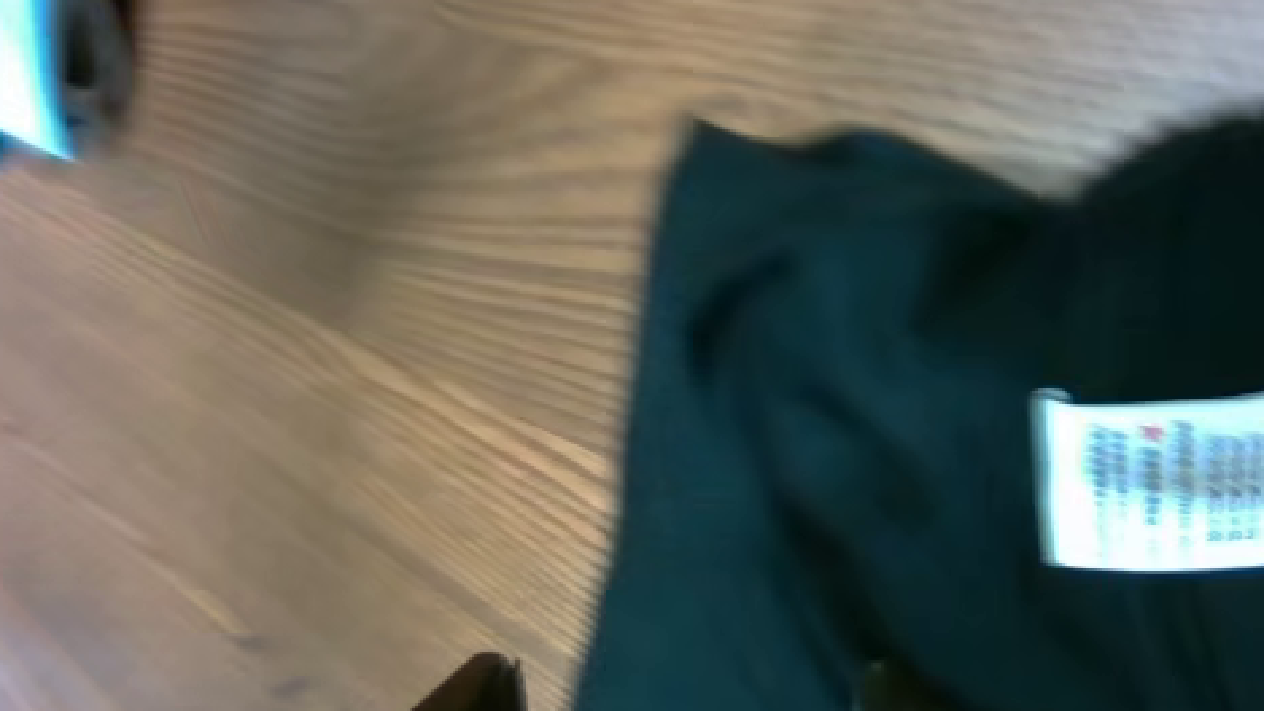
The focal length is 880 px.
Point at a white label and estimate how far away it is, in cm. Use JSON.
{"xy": [1192, 472], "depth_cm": 18.1}
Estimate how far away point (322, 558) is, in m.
0.376
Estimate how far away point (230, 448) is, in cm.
40.8
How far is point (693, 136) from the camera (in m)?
0.254
